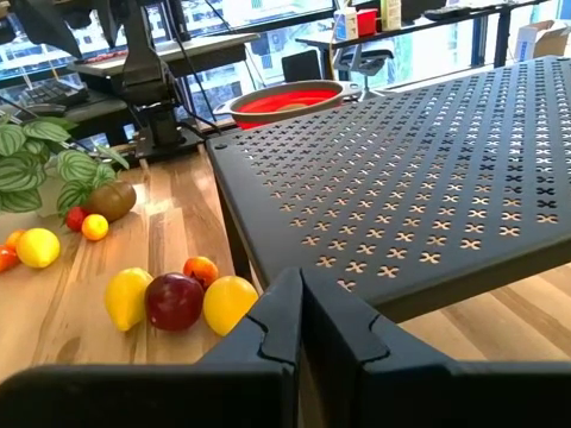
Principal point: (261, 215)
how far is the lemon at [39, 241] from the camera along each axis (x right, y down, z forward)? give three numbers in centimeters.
(-27.2, 3.1, 45.4)
